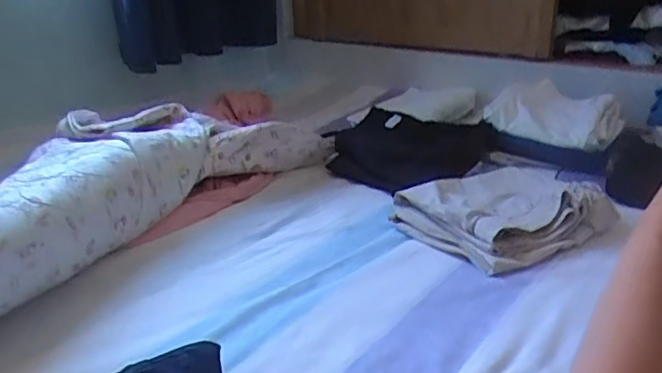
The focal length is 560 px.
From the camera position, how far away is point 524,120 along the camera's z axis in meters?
1.092

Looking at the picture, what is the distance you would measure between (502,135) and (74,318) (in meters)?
0.808

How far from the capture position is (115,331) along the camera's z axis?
68.3cm

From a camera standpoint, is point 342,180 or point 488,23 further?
point 488,23

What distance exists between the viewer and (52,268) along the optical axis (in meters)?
0.714

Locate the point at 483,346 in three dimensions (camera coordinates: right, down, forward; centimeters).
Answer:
(17.5, 18.4, 63.8)

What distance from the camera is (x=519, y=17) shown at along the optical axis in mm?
1257

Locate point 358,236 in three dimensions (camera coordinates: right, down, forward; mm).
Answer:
(43, 79, 874)

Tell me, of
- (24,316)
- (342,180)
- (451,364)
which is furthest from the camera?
(342,180)

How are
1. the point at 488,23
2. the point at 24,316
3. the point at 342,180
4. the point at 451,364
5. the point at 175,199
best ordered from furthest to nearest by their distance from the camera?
1. the point at 488,23
2. the point at 342,180
3. the point at 175,199
4. the point at 24,316
5. the point at 451,364

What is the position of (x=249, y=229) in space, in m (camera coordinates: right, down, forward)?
(-0.134, 0.071, 0.919)

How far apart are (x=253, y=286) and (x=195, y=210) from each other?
0.715ft

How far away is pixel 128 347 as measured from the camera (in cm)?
66.4

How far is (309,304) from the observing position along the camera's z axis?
0.725 m

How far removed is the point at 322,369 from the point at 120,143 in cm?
49.6

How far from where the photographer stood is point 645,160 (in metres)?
1.019

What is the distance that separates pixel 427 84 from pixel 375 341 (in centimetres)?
89.4

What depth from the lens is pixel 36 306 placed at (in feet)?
2.271

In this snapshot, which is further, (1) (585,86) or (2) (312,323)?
(1) (585,86)

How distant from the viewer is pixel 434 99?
55.07 inches

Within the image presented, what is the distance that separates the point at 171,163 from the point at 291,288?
1.030 ft

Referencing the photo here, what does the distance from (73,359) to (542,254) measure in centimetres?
62.4

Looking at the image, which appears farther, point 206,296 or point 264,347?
point 206,296
